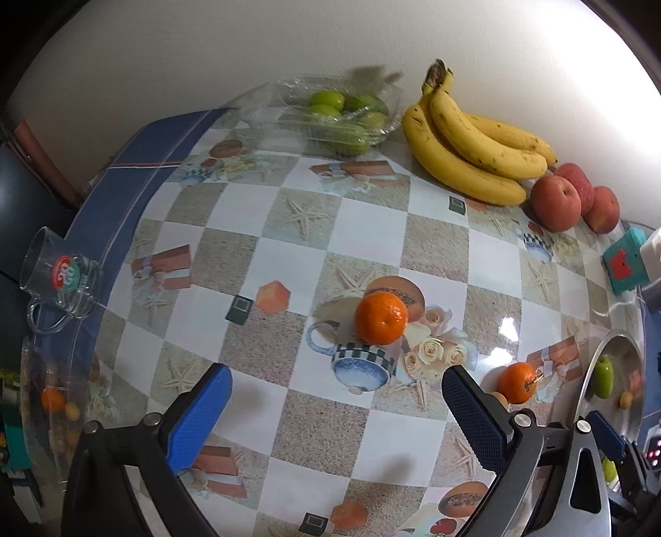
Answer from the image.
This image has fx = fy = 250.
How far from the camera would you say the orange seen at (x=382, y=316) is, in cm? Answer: Roughly 17 centimetres.
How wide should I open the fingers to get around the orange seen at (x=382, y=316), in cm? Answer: That'd be about 4 centimetres.
